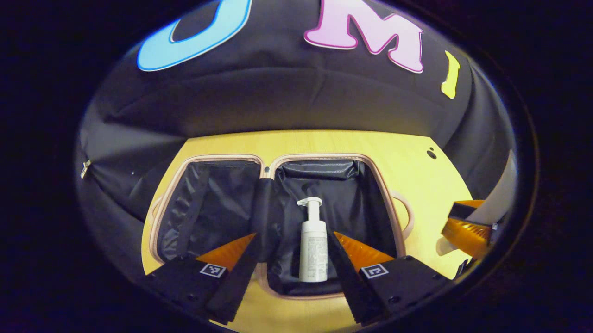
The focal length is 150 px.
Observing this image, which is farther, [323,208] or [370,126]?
[370,126]

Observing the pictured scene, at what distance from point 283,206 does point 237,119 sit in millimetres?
303

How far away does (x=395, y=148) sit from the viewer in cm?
45.2

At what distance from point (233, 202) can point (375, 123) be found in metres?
0.503

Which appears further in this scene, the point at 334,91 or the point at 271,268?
the point at 334,91

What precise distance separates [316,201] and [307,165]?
9.2 centimetres

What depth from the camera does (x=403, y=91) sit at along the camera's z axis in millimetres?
298

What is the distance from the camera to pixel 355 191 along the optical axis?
318 millimetres

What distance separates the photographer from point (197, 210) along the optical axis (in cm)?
25.5

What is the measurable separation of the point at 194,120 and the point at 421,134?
91.1cm

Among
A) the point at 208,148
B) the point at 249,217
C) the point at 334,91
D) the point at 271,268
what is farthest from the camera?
the point at 208,148

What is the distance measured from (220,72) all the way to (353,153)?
373 millimetres

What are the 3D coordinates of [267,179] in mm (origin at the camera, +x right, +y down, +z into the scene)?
(-58, 20, 282)

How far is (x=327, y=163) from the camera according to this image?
0.324 m

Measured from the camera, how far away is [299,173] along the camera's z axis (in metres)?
0.328

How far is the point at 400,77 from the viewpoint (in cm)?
25.5

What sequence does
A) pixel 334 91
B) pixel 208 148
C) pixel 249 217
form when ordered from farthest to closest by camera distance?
pixel 208 148, pixel 334 91, pixel 249 217

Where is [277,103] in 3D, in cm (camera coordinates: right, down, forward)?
(-5.0, -19.7, 34.8)

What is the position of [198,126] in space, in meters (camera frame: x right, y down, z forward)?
(-0.311, -0.156, 0.379)

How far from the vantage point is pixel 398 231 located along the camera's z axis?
189 millimetres

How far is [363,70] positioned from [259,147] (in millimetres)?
389

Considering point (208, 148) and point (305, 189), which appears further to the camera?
point (208, 148)

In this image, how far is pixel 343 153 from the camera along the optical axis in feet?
1.051
